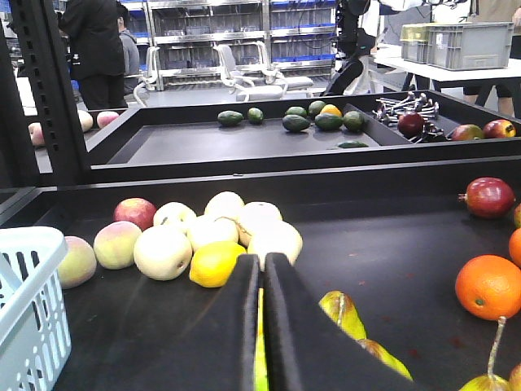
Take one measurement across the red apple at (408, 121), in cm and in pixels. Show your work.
Physical size ≈ 7.6 cm
Edge pixels: (402, 115), (419, 133)
Size in the image = √((419 - 402)² + (133 - 115)²) = 25 px
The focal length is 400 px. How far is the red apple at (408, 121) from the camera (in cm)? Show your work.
Distance from the camera = focal length · physical size / size in the image = 400 · 7.6 / 25 = 121.6 cm
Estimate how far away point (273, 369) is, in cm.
9.3
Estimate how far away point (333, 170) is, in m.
0.833
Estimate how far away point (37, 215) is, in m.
0.785
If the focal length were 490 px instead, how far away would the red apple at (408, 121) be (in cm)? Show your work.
Distance from the camera = focal length · physical size / size in the image = 490 · 7.6 / 25 = 149.0 cm
